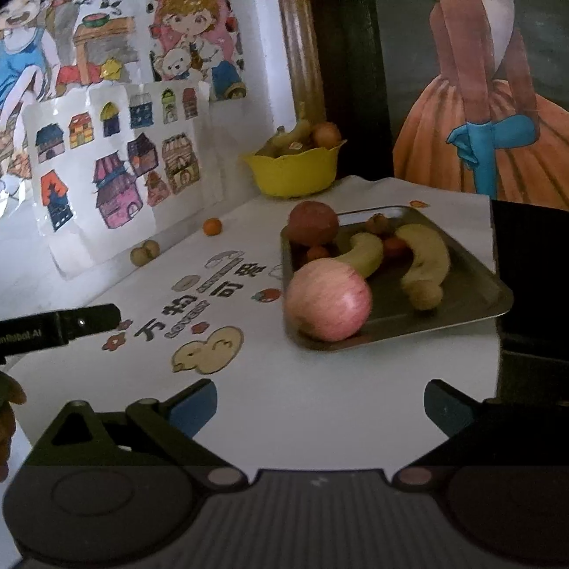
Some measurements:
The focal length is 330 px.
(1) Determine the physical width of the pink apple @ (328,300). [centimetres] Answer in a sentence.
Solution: The real width of the pink apple @ (328,300) is roughly 6.4 cm.
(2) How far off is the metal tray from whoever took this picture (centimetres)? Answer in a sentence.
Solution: The camera sees the metal tray at a depth of 27.4 cm.
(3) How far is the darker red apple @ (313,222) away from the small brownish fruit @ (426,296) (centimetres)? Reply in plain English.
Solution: Straight-line distance, the darker red apple @ (313,222) to the small brownish fruit: 18.8 cm.
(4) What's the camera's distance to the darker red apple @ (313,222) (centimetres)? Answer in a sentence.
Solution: The range from the camera to the darker red apple @ (313,222) is 40.0 cm.
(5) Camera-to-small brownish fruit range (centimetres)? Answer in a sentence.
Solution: In this image, the depth of the small brownish fruit is roughly 27.4 cm.
